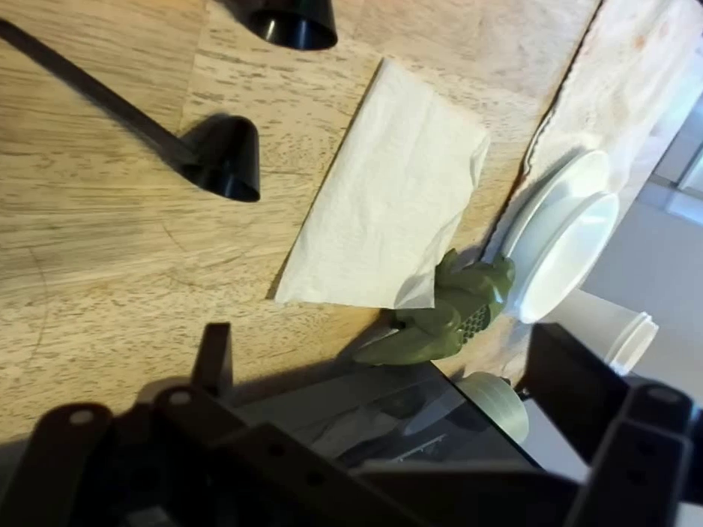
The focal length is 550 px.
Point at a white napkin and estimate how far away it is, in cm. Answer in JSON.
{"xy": [379, 227], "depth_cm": 34.8}
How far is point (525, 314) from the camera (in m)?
0.494
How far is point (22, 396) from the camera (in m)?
0.233
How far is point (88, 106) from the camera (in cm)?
18.9
